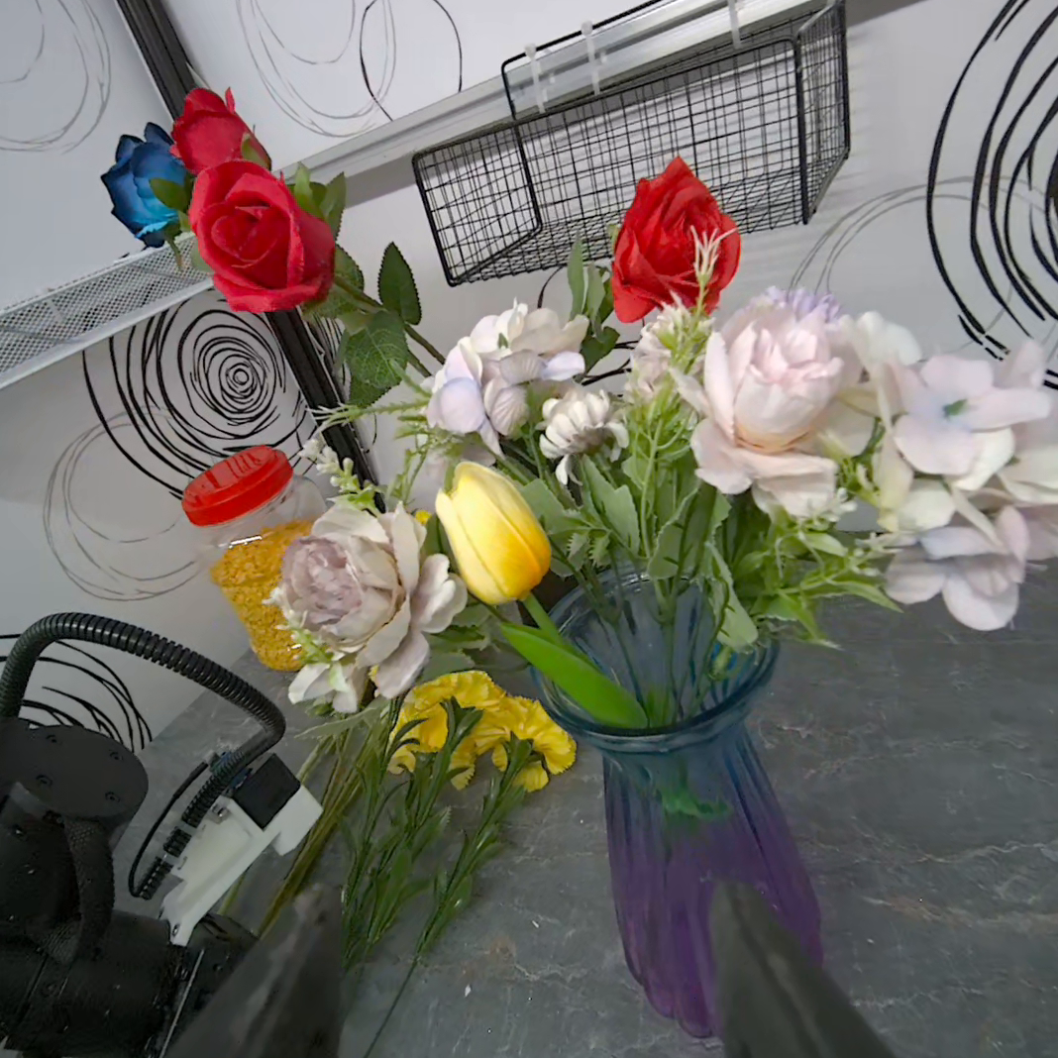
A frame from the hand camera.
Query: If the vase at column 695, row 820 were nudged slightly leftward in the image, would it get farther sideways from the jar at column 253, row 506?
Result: no
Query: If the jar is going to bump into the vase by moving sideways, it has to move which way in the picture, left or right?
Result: right
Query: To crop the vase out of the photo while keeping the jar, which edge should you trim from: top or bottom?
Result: bottom
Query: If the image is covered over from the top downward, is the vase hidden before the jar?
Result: no
